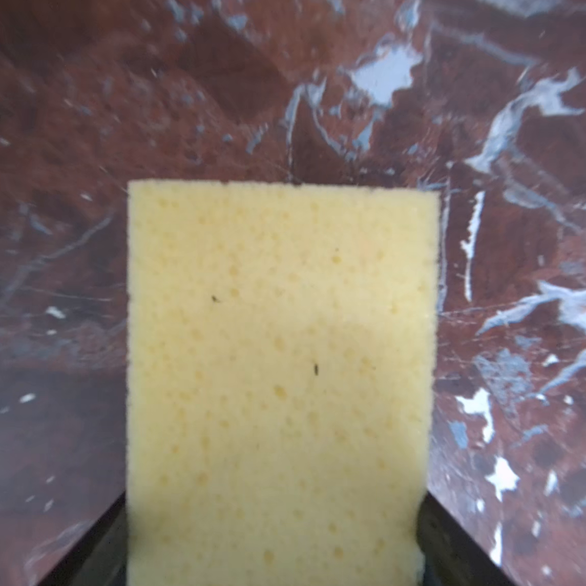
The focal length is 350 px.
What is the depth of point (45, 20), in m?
0.100
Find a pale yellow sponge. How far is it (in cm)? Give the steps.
Location: (283, 283)
Edge pixels: (128, 394), (431, 397)
Size in pixels = sqrt((431 - 128)**2 + (397 - 394)**2) = 303 px
Real size ~ 6.8 cm
Depth = focal length * real size / size in pixels = 350 * 6.8 / 303 = 7.9 cm
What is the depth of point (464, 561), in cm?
6.4
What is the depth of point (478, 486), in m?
0.112
